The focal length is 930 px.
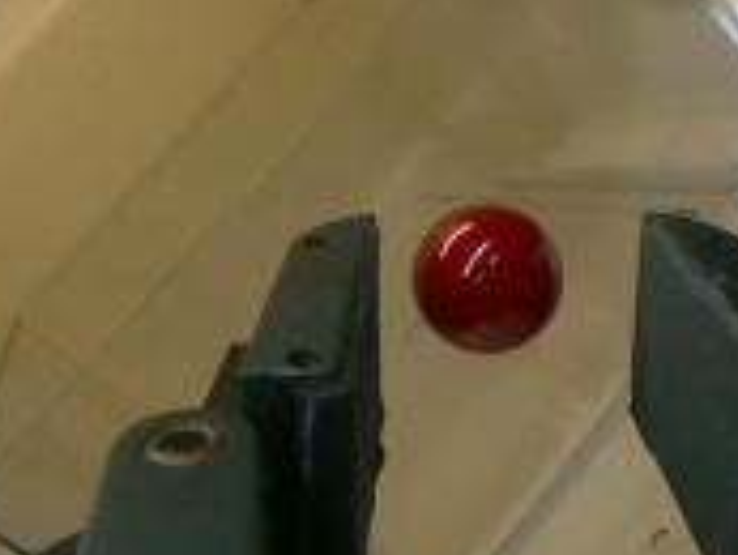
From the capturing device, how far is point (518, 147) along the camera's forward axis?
23.1 cm

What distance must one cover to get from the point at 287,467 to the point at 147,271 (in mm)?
186

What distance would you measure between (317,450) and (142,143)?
185 millimetres

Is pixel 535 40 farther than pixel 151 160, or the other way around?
pixel 151 160

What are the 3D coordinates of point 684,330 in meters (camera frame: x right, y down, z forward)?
(0.030, 0.005, 0.087)

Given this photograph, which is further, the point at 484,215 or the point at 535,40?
the point at 535,40

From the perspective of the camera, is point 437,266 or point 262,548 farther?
point 437,266

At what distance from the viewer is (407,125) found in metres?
0.261

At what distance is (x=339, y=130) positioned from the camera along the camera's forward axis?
258mm

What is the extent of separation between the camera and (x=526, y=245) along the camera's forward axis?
0.296 feet

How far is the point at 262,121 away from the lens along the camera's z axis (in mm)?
252

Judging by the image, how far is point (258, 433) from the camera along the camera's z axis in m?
0.072

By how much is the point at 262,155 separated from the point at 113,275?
0.164ft

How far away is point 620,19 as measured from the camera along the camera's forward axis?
0.512ft

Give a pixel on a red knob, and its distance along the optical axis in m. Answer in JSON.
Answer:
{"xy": [488, 279], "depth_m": 0.093}

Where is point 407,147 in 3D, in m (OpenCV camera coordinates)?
(0.011, -0.037, 0.264)

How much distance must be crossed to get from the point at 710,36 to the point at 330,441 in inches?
4.09

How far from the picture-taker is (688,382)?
0.086m
